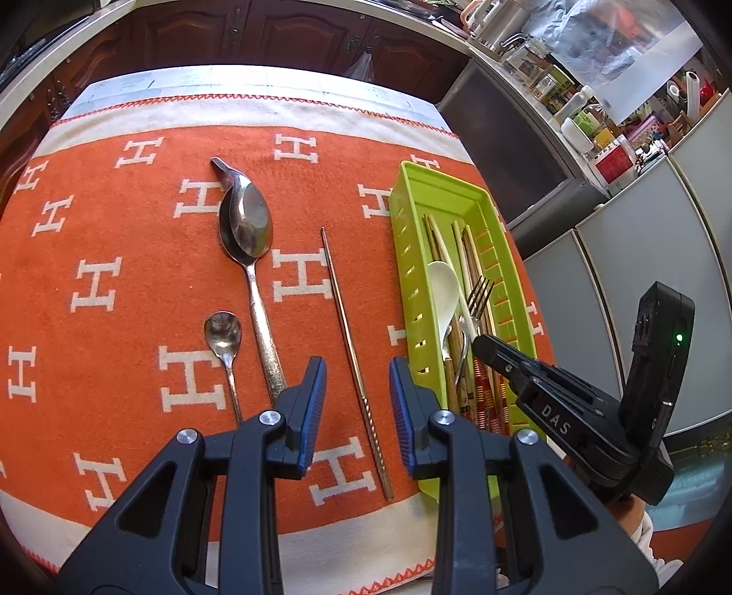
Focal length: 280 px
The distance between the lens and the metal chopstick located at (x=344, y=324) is 20.9cm.
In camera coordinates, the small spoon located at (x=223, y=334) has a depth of 17.1cm.
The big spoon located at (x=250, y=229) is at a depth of 19.7cm.
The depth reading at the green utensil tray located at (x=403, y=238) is 24.2cm.
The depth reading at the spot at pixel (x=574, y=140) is 49.9cm.
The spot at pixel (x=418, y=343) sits 20.7cm from the camera.
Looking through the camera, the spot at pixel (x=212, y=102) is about 25.9cm away.
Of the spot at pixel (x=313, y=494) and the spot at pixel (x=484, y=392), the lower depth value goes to the spot at pixel (x=313, y=494).
